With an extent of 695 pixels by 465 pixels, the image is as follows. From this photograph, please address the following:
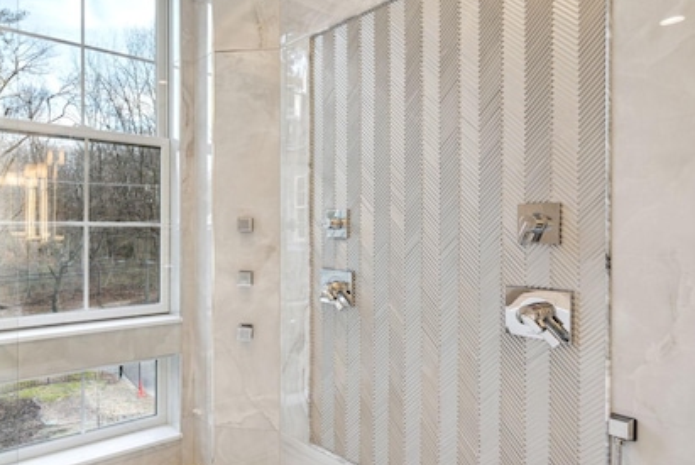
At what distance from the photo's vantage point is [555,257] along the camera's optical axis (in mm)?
1690

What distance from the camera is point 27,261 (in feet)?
6.95

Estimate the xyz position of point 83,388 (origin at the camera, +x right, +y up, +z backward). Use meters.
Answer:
(-1.38, -0.81, -2.38)

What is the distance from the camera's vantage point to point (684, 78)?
144 centimetres

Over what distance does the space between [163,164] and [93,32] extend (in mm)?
741

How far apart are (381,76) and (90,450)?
2.35 metres

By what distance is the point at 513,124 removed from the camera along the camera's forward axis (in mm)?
1772

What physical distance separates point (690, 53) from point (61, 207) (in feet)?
7.92

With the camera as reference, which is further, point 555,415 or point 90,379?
point 90,379

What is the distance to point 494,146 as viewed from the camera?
5.97ft

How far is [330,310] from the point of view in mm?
2377

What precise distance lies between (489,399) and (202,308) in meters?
1.58

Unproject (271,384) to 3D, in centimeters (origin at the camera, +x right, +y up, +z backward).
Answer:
(-42, -82, -261)

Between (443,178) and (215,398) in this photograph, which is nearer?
(443,178)

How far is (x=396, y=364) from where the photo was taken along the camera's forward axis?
83.1 inches

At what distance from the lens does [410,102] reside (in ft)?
6.76

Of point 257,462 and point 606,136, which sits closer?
point 606,136

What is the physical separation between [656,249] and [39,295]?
2.43 metres

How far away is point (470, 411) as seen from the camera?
1.87m

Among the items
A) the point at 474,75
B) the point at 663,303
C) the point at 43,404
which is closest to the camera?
the point at 663,303

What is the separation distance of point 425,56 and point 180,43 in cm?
146

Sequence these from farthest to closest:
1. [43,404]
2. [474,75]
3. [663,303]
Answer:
1. [43,404]
2. [474,75]
3. [663,303]

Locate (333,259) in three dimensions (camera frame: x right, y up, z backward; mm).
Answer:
(-77, -129, -2350)
